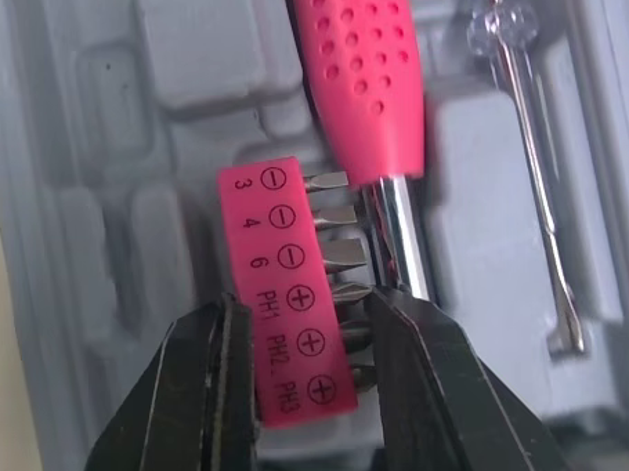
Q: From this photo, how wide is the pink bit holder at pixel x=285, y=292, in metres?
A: 0.015
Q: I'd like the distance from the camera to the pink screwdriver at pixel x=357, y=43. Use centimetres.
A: 10.0
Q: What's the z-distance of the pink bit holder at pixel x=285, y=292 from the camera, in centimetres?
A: 9.3
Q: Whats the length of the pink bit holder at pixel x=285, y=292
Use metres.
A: 0.046
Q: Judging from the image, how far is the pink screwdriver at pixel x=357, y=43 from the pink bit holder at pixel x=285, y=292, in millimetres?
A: 48
